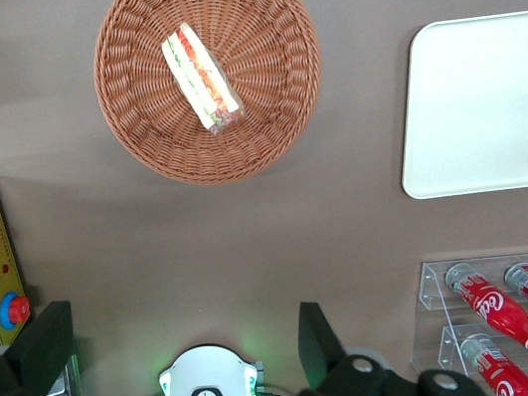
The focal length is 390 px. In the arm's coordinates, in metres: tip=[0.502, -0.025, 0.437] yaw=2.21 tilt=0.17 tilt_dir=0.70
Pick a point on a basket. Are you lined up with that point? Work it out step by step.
Basket: at (245, 12)
Spot straight below the gripper: (203, 124)
Gap right in the image ≈ 0.059 m
Gap up in the image ≈ 0.151 m
Image right, in the arm's axes = (cos(yaw), sin(yaw)) = (cos(2.21), sin(2.21)) = (-0.597, 0.803)
Image up, in the arm's axes = (-sin(yaw), cos(yaw)) = (-0.803, -0.597)
Move = gap right × image right + gap up × image up = 0.059 × (-0.597, 0.803) + 0.151 × (-0.803, -0.597) = (-0.156, -0.043) m
Target = tip + move = (0.502, -0.025) + (-0.156, -0.043) = (0.346, -0.068) m
Distance to move = √((-0.156)² + (-0.043)²) = 0.162 m
Lined up (within 0.02 m)? 0.162 ≥ 0.02, so no
